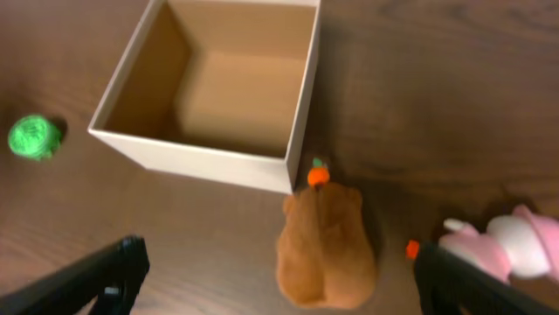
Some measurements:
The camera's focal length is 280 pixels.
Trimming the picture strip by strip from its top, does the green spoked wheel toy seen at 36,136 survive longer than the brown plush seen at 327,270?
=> No
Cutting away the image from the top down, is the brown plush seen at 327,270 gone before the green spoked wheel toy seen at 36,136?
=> No
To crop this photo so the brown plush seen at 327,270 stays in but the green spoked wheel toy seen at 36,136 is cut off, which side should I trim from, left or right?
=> Left
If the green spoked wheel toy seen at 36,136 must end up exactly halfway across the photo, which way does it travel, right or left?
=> Right
